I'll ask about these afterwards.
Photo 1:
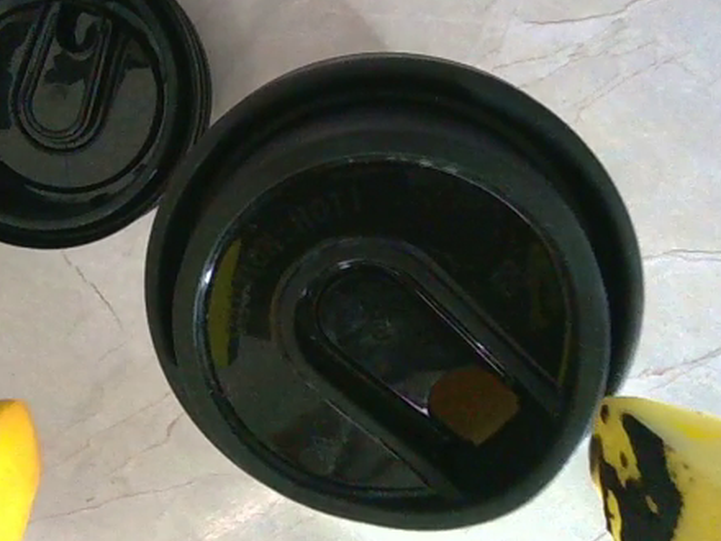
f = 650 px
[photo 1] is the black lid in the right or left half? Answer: Left
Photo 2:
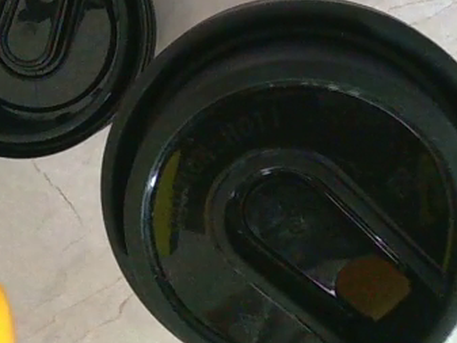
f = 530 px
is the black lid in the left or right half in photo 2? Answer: Left
